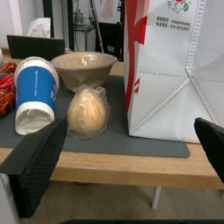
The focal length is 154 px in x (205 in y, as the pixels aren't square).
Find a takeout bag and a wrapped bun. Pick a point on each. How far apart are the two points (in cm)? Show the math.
Takeout bag: pixel (193, 69), depth ≈ 26.1 cm
Wrapped bun: pixel (87, 112), depth ≈ 28.3 cm
Offset across the image ≈ 19.2 cm
Depth offset = 28.3 − 26.1 = 2.2 cm
Straight-line distance = √(offset across the image² + depth offset²) = √(19.2² + 2.2²) = 19.3 cm
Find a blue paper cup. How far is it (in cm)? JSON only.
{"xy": [34, 94], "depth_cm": 29.1}
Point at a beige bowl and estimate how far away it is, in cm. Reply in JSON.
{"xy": [83, 68], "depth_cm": 40.8}
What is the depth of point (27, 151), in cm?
8.3
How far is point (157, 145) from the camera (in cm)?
29.2
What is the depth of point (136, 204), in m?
1.097
